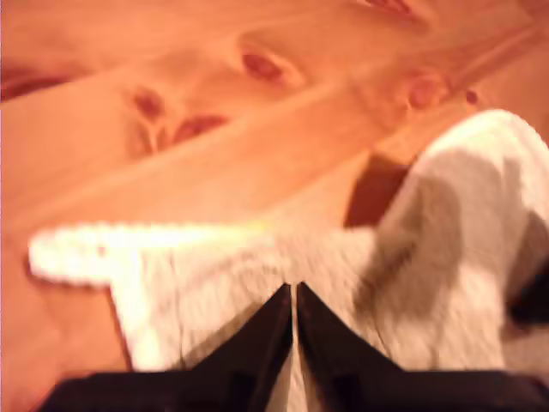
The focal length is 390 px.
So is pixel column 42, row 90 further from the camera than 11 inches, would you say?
No
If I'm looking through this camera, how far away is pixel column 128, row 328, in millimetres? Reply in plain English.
The z-distance from the camera to pixel column 128, row 328 is 139 millimetres.
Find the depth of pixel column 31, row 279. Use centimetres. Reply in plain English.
The distance from the camera to pixel column 31, row 279 is 13.6 centimetres.
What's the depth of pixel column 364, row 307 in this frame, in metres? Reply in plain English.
In this image, the depth of pixel column 364, row 307 is roughly 0.169 metres.
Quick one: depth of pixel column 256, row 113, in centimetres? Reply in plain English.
From where the picture was taken, pixel column 256, row 113 is about 20.2 centimetres away.
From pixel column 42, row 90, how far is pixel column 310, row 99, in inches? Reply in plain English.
The segment joining pixel column 42, row 90 and pixel column 310, row 99 has a length of 5.1 inches.
